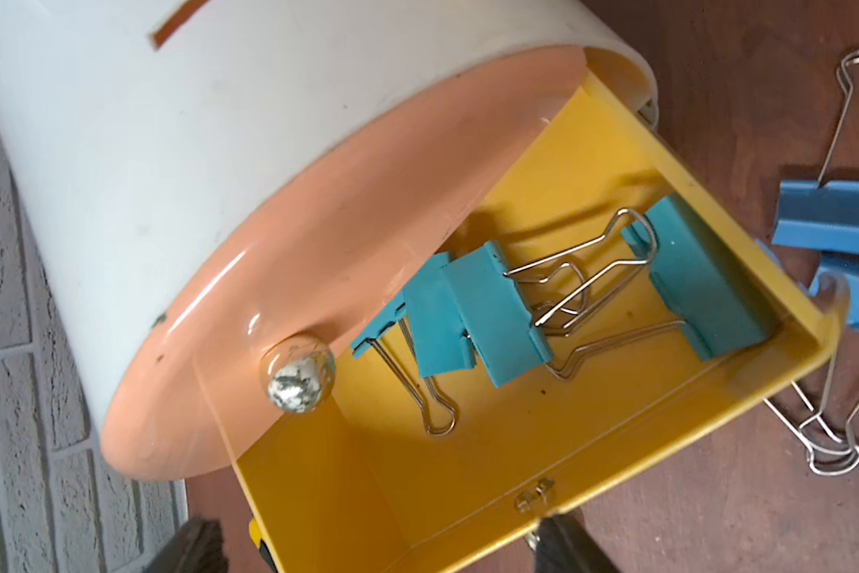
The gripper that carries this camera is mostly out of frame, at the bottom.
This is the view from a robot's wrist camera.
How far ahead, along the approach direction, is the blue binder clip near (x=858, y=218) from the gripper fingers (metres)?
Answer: 0.150 metres.
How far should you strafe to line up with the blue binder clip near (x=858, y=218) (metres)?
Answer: Right 0.203 metres.
